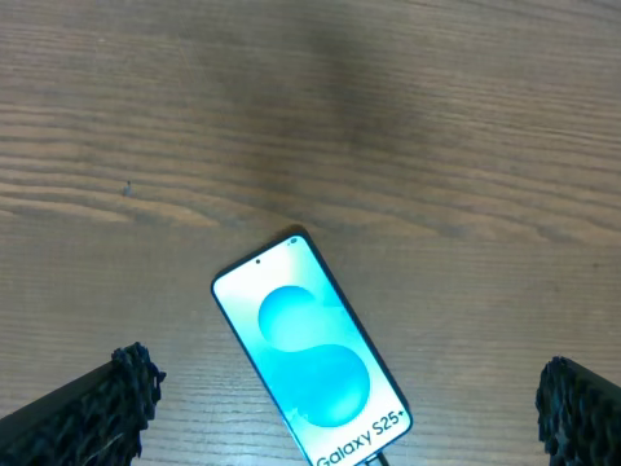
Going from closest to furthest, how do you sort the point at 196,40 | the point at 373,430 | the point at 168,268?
the point at 373,430 < the point at 168,268 < the point at 196,40

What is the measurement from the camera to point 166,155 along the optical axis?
1.024 ft

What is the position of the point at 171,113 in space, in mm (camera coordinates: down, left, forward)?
(-88, 101, 317)

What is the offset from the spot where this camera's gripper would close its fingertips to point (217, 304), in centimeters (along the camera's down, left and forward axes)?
(1.5, 6.9, 19.6)

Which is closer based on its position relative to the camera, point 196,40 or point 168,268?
point 168,268

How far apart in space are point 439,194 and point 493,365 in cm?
13.2

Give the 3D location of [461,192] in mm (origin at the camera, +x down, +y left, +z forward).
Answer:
(-31, -116, 314)

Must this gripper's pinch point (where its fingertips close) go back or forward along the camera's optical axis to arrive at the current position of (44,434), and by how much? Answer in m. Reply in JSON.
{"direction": "back", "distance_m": 0.024}

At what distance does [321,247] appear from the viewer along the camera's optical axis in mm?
305

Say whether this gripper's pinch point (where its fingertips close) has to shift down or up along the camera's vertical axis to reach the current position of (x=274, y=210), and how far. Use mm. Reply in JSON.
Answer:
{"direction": "up", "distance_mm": 50}

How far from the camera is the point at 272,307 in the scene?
0.289 metres

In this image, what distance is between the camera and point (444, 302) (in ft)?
0.989

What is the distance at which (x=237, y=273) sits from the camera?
29.2 centimetres

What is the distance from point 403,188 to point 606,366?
205 millimetres

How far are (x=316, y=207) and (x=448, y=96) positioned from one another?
0.139m

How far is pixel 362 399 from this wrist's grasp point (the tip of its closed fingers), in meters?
0.204

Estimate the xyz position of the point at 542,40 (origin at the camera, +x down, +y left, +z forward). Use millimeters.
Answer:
(-162, -195, 335)

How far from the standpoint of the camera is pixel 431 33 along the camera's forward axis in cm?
33.2

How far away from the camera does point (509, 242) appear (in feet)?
1.013

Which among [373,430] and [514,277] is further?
[514,277]

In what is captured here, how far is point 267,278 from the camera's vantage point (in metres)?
0.292

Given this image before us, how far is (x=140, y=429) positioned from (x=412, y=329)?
22.9 centimetres

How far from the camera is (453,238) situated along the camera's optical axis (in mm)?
308

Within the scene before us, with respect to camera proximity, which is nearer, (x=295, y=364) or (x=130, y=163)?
(x=295, y=364)

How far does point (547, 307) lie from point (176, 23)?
354 millimetres

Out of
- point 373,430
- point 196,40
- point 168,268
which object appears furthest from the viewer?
point 196,40

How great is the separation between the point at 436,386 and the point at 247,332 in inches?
5.46
